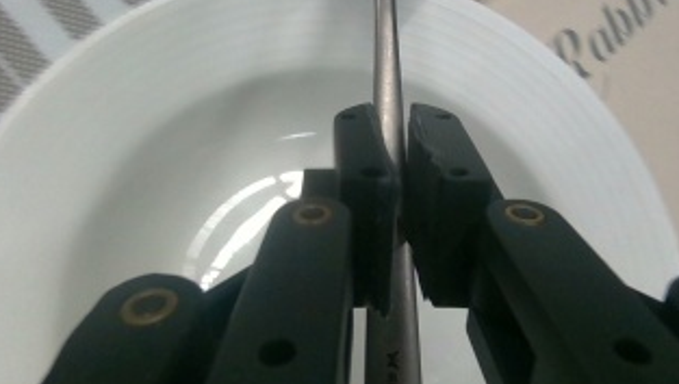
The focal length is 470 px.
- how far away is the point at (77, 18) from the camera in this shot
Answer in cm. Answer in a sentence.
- In this image, the depth of the point at (77, 18) is roughly 17.3cm.
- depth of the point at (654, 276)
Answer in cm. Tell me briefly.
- The camera is separated from the point at (654, 276) by 13.9cm.
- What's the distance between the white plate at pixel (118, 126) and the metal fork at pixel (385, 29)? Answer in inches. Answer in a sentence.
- As the crow flies, the white plate at pixel (118, 126) to the metal fork at pixel (385, 29) is 3.1in.
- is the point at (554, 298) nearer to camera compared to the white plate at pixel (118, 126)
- yes
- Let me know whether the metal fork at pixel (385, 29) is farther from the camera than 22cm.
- no
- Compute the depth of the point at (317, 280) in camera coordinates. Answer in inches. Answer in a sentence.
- The estimated depth of the point at (317, 280) from the camera is 2.6in.
